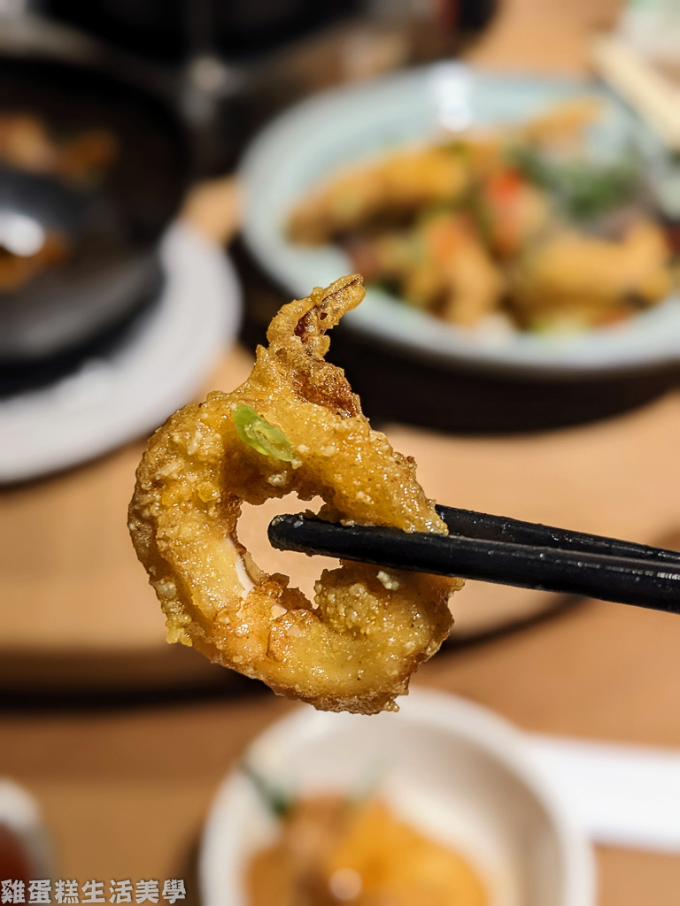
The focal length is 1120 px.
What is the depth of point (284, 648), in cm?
15.1
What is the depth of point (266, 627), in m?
0.15
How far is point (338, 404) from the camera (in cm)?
15.5
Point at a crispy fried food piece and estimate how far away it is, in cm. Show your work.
Position in the image: (278, 464)
Endpoints: (271, 323), (333, 707)
Size in pixels = √((333 - 271)² + (707 - 323)²) = 389 px
Physical size ≈ 5.3 cm
Depth = focal length × physical size / size in pixels = 1120 × 5.3 / 389 = 15.3 cm
